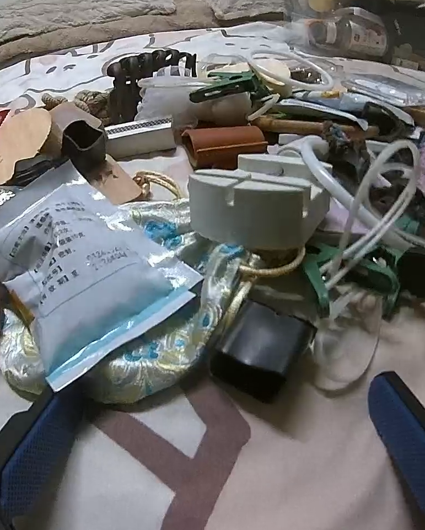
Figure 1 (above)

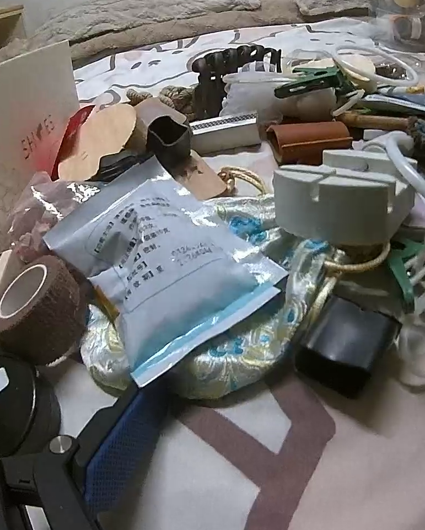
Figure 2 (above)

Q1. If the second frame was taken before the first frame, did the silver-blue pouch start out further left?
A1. no

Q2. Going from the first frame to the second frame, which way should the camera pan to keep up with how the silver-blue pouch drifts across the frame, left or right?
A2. right

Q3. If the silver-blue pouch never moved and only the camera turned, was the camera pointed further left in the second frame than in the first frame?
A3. yes

